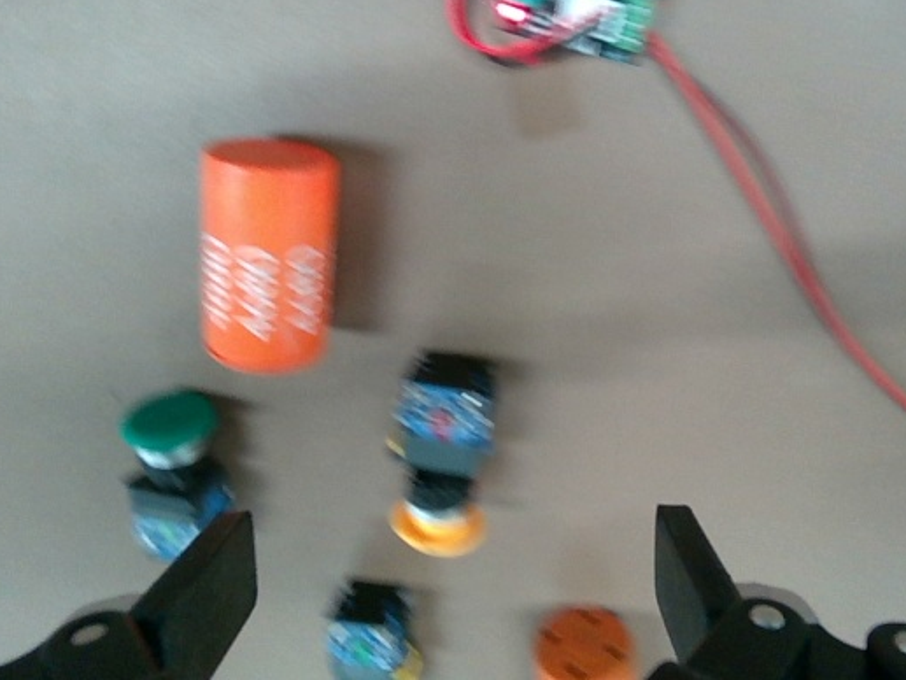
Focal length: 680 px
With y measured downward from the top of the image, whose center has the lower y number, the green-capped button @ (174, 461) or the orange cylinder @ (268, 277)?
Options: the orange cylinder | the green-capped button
the orange cylinder
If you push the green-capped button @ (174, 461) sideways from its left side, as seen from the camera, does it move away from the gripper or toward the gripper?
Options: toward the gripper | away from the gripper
toward the gripper
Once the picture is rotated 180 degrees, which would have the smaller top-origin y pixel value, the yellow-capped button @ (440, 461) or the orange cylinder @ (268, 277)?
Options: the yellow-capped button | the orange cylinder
the yellow-capped button
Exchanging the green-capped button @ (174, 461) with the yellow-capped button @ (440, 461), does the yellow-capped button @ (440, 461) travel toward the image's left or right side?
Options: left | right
left
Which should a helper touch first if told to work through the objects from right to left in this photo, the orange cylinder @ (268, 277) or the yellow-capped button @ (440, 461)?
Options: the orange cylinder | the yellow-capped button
the yellow-capped button
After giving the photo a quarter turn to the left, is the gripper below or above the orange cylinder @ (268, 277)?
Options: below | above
above
